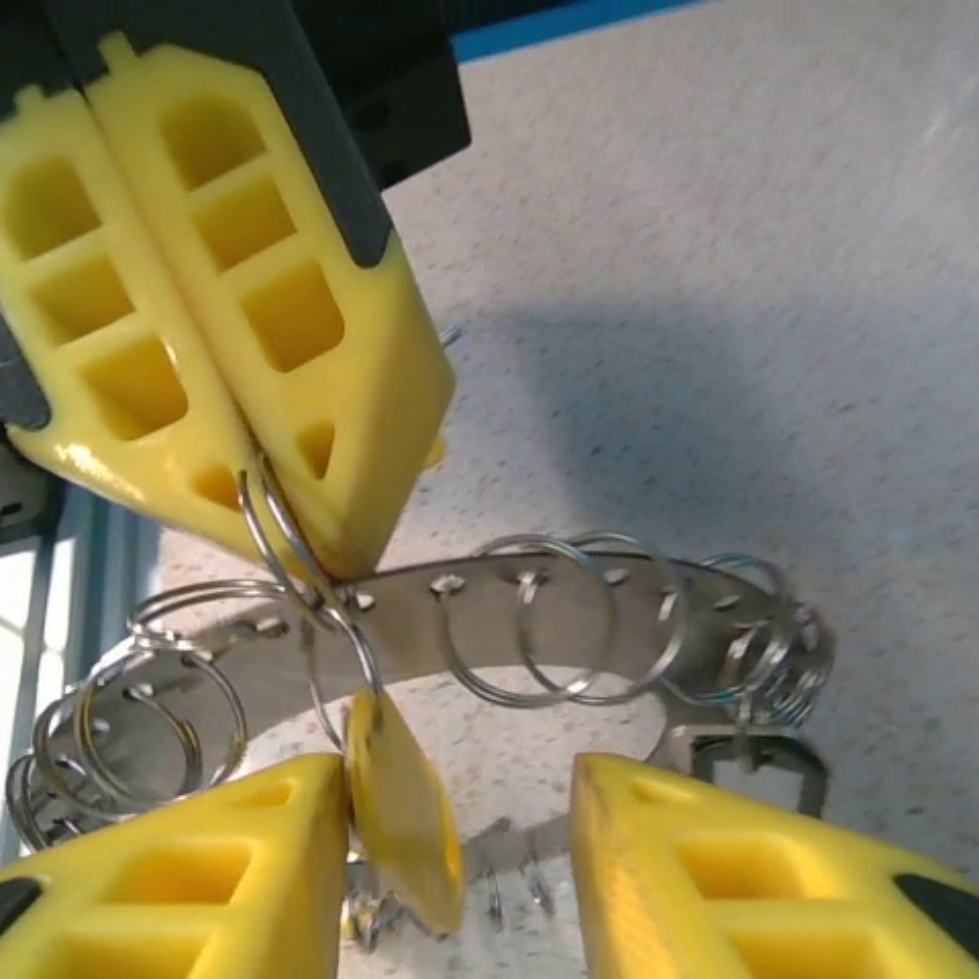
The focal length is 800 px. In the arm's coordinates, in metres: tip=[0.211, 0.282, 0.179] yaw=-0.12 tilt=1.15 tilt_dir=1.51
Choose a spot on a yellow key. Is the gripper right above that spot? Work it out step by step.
Yellow key: pixel (404, 816)
Spot straight below the gripper: (482, 855)
Gap right in the picture ~ -0.007 m
Gap up in the picture ~ 0.000 m
Picture right, in the arm's axes = (cos(yaw), sin(yaw)) = (cos(-0.12), sin(-0.12)) = (0.993, -0.120)
Picture up, in the arm's axes = (-sin(yaw), cos(yaw)) = (0.120, 0.993)
Move = gap right * picture right + gap up * picture up = -0.007 * (0.993, -0.120) + 0.000 * (0.120, 0.993) = (-0.007, 0.001) m
Goal = tip + move = (0.211, 0.282) + (-0.007, 0.001) = (0.204, 0.283) m
Length of the move = sqrt((-0.007)**2 + 0.001**2) = 0.007 m
Lined up (within 0.02 m)? 0.007 < 0.02, so yes
